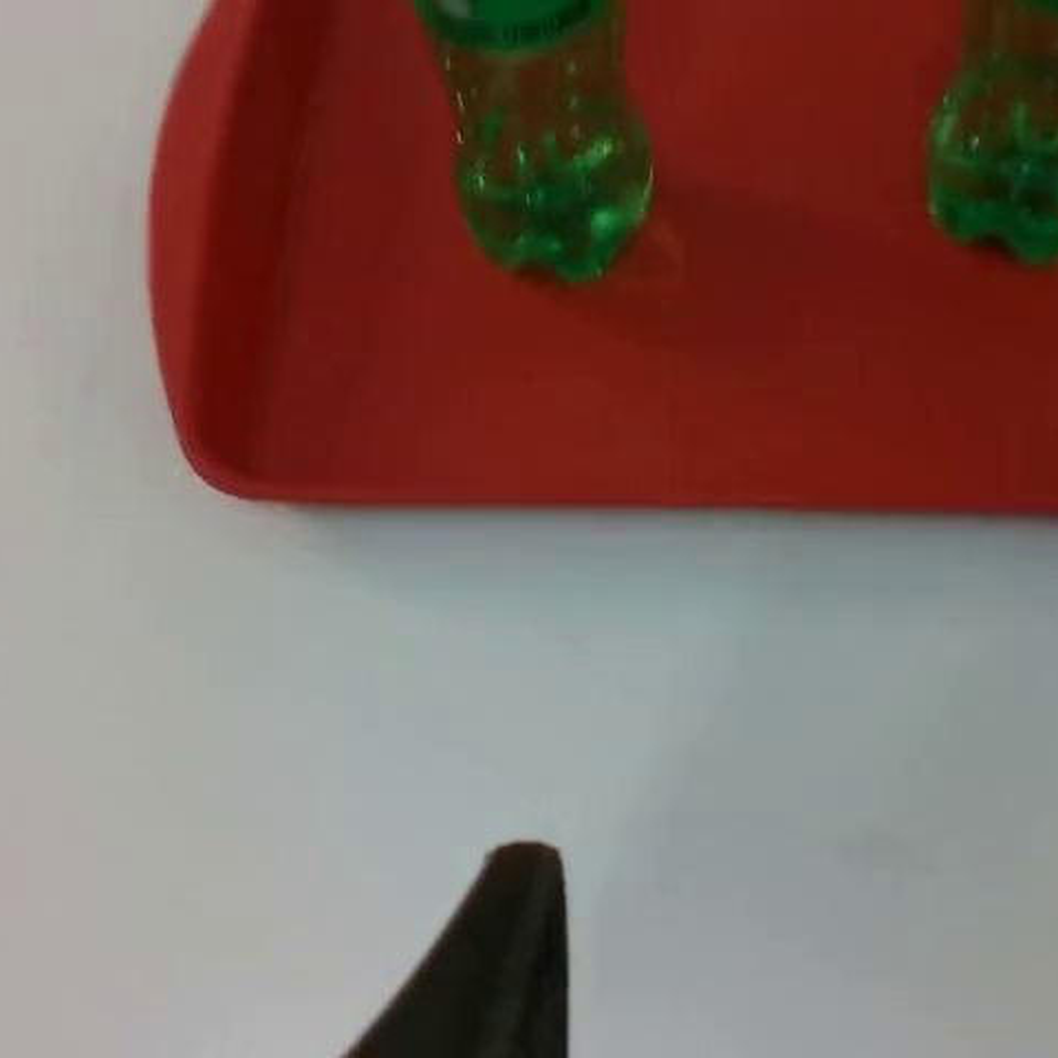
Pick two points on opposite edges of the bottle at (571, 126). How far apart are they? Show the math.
True size ≈ 5.4 cm
Endpoints: (456, 149), (638, 114)
Size in pixels = √((638 − 456)² + (149 − 114)²) = 185 px
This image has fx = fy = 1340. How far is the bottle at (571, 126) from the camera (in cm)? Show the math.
Depth = focal length × true size ÷ size in pixels = 1340 × 5.4 ÷ 185 = 39.1 cm
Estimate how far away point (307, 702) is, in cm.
37.1
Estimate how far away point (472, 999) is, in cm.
8.7
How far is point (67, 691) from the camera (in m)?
0.376
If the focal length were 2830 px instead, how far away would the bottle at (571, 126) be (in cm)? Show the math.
Depth = focal length × true size ÷ size in pixels = 2830 × 5.4 ÷ 185 = 82.6 cm
